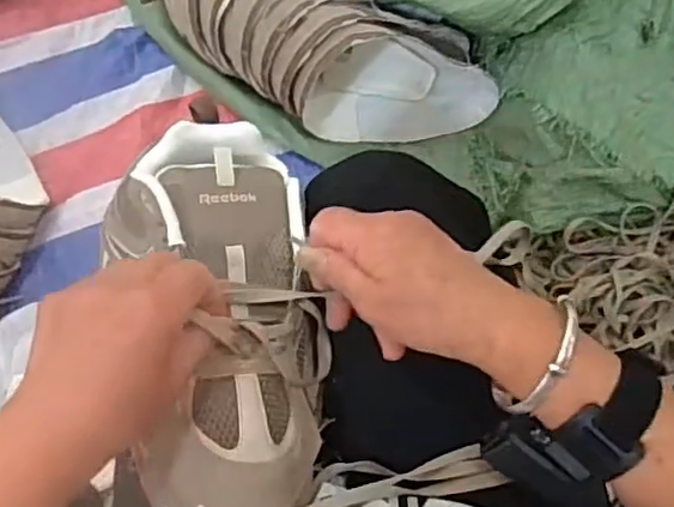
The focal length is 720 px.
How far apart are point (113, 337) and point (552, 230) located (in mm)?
544

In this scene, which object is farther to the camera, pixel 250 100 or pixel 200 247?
pixel 250 100

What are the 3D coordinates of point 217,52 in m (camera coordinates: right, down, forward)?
(-0.136, -0.229, 0.824)

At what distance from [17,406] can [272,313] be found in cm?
15.4

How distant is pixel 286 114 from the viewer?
0.84 meters

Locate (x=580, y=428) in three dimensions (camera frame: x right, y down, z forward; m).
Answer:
(0.116, 0.083, 0.341)

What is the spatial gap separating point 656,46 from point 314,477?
1.947ft

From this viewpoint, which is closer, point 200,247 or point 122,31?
point 200,247

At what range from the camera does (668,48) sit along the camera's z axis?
0.75 m

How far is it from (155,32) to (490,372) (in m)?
0.70

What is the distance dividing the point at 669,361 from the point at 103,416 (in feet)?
2.17

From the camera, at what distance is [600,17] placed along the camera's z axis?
2.581 ft

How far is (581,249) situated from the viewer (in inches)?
30.85

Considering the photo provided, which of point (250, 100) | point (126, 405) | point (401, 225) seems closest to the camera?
point (126, 405)

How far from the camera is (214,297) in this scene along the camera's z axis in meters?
0.40

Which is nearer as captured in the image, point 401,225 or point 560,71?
point 401,225

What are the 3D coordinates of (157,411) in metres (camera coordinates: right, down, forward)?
(-0.087, 0.077, 0.348)

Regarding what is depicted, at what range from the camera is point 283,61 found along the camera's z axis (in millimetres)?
780

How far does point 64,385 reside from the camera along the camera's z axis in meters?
0.33

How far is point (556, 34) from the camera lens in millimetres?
802

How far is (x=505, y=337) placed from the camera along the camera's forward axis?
0.35m

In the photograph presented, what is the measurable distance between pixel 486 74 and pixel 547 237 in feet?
0.68

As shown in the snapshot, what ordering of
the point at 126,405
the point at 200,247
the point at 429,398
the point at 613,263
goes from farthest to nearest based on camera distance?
the point at 613,263, the point at 429,398, the point at 200,247, the point at 126,405
